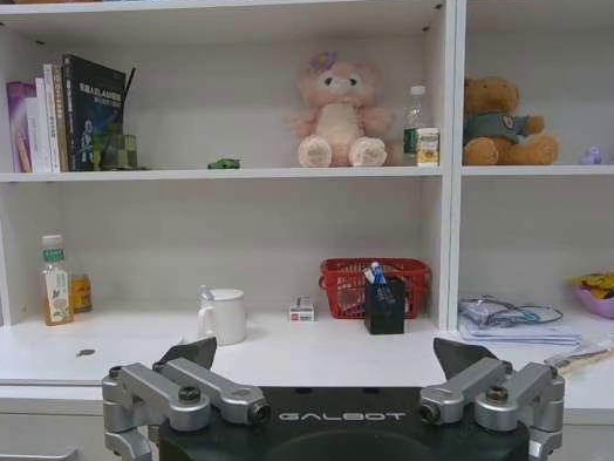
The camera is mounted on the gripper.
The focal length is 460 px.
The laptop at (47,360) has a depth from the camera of 0.801 meters.
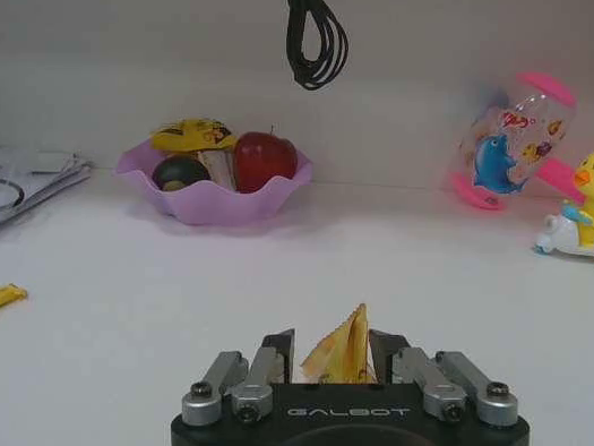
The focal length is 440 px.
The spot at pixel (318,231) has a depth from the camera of 0.484 meters.
